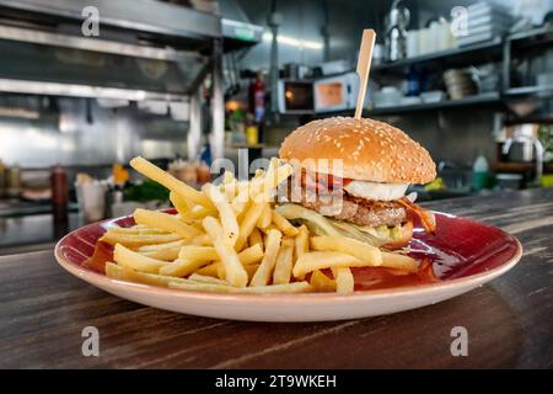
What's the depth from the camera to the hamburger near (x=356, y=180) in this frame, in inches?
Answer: The hamburger near (x=356, y=180) sits about 19.8 in away.
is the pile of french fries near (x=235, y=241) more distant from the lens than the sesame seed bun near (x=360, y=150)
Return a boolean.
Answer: False
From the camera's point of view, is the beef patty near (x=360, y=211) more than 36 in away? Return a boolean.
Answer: False
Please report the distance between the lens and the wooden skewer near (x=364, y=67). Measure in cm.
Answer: The camera is 48.2 cm from the wooden skewer near (x=364, y=67).
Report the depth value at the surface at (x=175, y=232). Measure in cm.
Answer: The surface at (x=175, y=232) sits about 41.0 cm away.
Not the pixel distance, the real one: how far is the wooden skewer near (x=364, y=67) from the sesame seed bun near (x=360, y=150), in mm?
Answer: 59 mm
